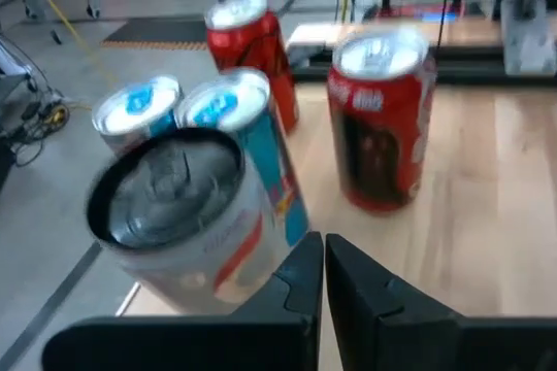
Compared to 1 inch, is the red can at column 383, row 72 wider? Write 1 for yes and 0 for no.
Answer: 1
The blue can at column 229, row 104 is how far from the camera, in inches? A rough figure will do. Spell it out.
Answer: Seven inches.
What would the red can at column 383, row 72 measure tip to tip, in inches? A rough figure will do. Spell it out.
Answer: Five inches.
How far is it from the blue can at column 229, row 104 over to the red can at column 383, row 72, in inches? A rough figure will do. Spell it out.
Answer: Three inches.
